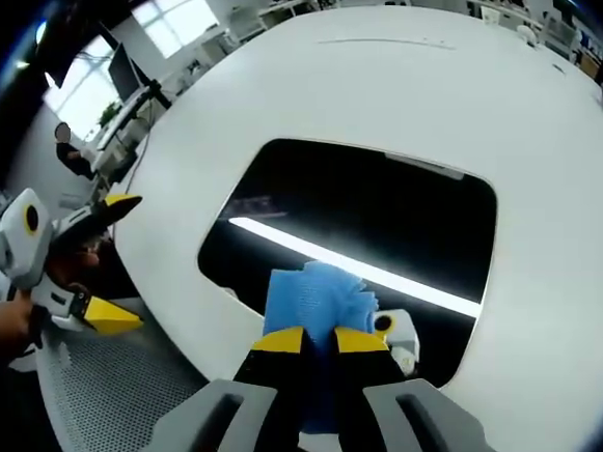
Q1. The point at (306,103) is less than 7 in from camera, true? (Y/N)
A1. N.

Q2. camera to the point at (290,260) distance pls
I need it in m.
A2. Roughly 0.160 m.

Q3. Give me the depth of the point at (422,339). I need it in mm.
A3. Roughly 105 mm.

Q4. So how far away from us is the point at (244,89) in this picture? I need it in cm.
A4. Roughly 35.5 cm.

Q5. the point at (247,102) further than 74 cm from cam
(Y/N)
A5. N.

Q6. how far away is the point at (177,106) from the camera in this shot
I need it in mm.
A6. Roughly 510 mm.

